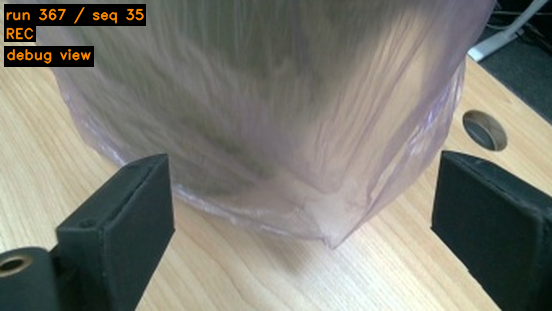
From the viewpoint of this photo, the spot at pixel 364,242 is 0.257 m away.
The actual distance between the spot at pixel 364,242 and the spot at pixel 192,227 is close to 0.122 m.
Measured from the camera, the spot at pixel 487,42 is 1.572 m away.
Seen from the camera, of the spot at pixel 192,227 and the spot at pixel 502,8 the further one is the spot at pixel 502,8.
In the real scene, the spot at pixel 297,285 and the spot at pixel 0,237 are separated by 0.178 m, point to point.
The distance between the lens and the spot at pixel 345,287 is 0.237 m.
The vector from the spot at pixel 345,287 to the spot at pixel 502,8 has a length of 1.992 m.
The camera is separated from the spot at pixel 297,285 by 0.230 m.
